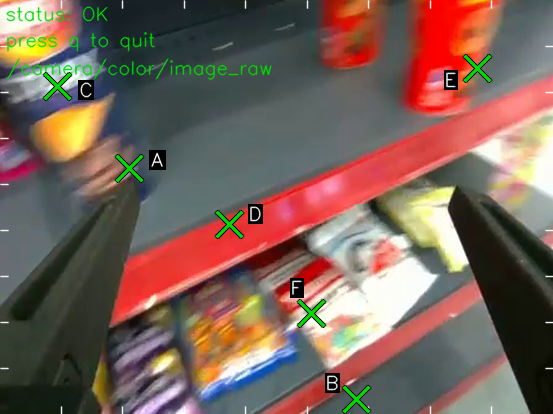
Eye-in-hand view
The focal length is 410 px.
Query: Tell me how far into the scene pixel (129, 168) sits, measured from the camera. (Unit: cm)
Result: ~31.4 centimetres.
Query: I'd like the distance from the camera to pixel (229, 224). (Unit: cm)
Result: ~31.9 centimetres.
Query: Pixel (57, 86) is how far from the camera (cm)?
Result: ~25.7 centimetres.
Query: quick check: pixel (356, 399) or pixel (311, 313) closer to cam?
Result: Pixel (311, 313).
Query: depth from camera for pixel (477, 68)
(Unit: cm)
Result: ~46.7 centimetres.
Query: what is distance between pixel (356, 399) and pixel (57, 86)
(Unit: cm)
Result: ~98.7 centimetres.
